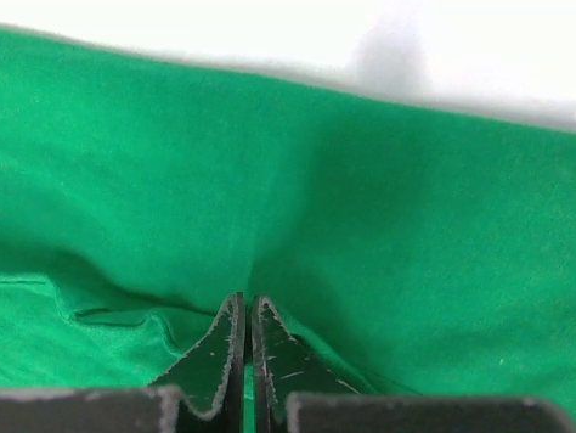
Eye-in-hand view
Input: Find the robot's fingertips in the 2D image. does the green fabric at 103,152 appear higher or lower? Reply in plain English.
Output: The green fabric at 103,152 is higher in the 2D image.
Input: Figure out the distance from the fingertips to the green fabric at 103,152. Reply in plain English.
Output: The green fabric at 103,152 sits 7.8 centimetres from the gripper's fingertips.
